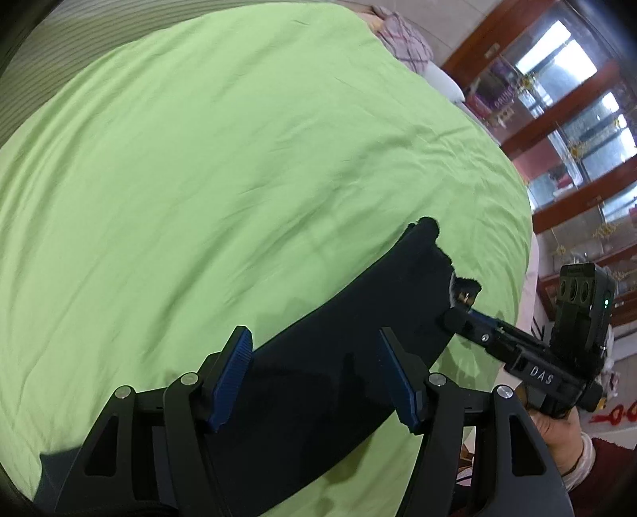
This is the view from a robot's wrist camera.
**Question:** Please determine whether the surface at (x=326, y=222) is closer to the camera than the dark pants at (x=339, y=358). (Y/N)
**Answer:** N

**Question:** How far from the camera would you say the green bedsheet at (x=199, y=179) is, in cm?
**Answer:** The green bedsheet at (x=199, y=179) sits about 20.0 cm away.

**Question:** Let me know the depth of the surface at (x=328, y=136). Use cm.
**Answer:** 25.0 cm, roughly.

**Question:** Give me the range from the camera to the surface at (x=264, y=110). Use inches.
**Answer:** Its depth is about 9.4 in.

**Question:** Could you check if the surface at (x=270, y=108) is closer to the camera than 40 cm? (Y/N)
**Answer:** Y

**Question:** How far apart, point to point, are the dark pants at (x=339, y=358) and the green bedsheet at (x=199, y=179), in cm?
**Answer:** ~19.7 cm

